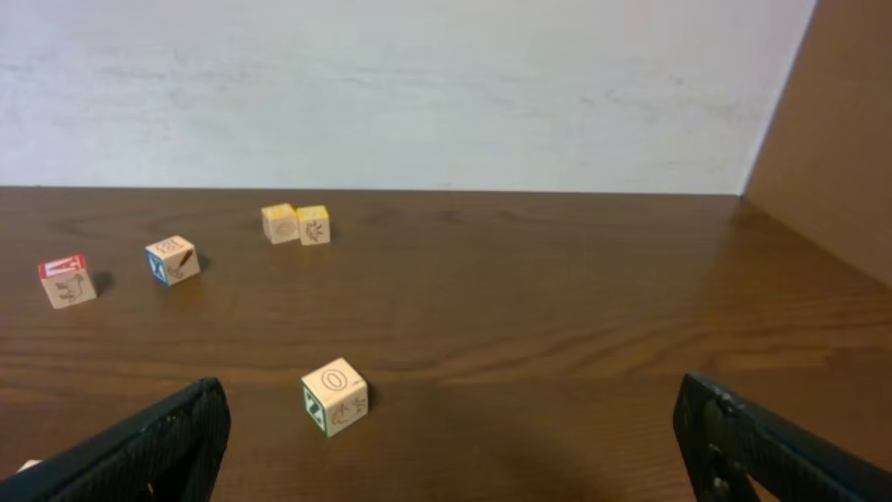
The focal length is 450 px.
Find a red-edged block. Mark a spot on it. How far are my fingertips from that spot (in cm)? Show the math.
Where the fingertips would meet: at (441, 415), depth: about 9.5 cm
Red-edged block: at (66, 280), depth: about 36.0 cm
Ahead = object depth - fingertip depth = 36.0 - 9.5 = 26.5 cm
Right of the fingertips: about -30.2 cm
Down from the fingertips: about -0.9 cm
Straight-line distance = sqrt(ahead^2 + right^2 + down^2) = sqrt(26.5^2 + (-30.2)^2 + (-0.9)^2) = 40.2 cm
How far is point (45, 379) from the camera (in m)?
0.303
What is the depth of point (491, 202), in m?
0.597
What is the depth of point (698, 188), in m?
0.660
